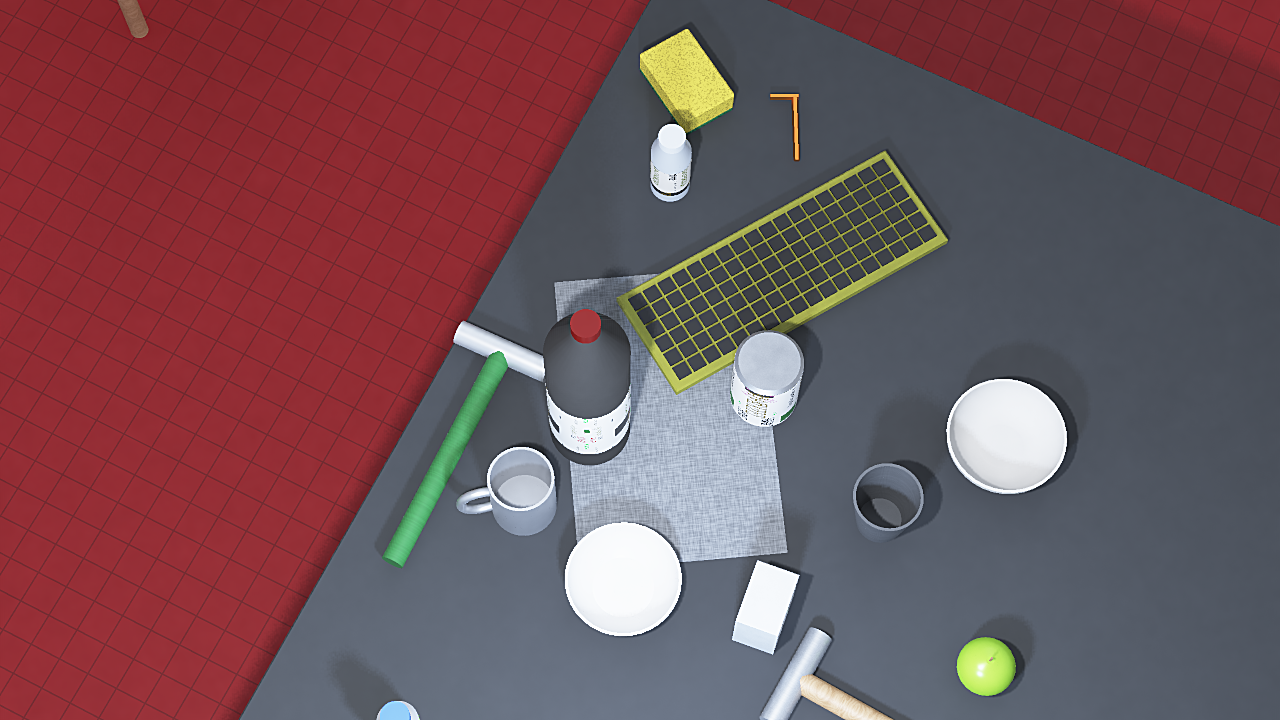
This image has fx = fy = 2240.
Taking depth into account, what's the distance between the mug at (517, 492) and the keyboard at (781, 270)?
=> 0.39 m
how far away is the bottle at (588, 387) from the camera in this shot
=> 2.22 m
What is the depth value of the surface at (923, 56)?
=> 3.54 m
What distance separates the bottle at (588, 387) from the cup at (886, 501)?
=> 0.40 m
